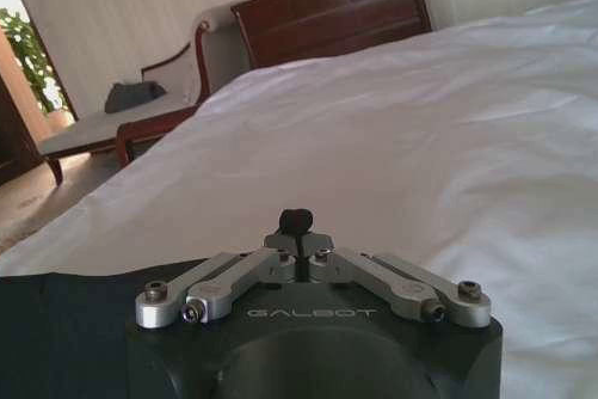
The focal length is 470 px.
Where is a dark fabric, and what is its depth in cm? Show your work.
Position in the image: (125, 96)
Endpoints: (107, 101), (158, 84)
Span in the image = √((158 − 107)² + (101 − 84)²) = 54 px
Actual span ≈ 43.7 cm
Distance = focal length × actual span / span in the image = 470 × 43.7 / 54 = 380.4 cm
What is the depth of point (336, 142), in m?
0.69
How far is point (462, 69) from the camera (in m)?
0.80
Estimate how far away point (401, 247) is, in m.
0.41
